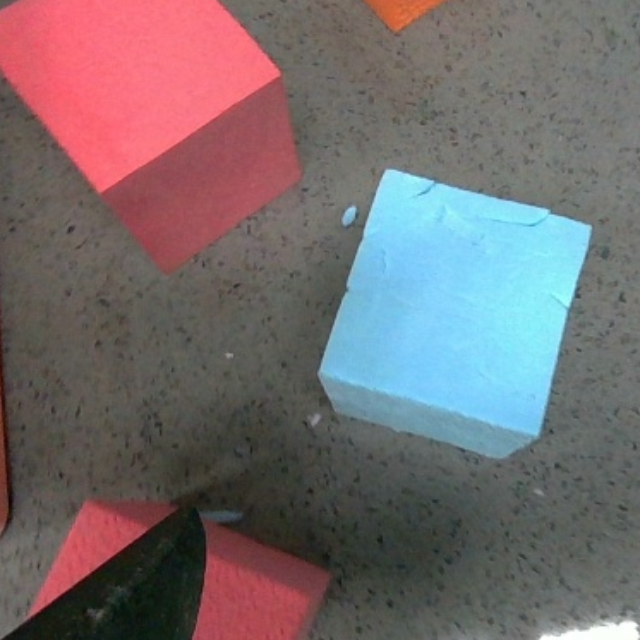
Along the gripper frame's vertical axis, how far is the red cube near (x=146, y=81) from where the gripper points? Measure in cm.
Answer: 5.2 centimetres up
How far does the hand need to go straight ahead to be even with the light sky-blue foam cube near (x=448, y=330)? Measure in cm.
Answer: around 8.4 centimetres
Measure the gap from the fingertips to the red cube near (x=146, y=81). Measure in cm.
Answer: around 15.9 centimetres
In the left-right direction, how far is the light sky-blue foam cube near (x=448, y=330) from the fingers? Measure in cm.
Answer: 0.4 centimetres left
